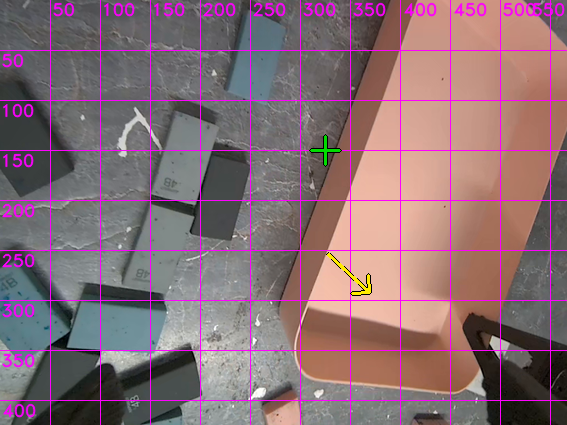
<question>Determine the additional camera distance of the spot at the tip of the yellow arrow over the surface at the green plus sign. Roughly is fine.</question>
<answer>0.04m</answer>
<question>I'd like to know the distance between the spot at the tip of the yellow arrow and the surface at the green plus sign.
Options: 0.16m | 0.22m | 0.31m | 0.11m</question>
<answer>0.11m</answer>
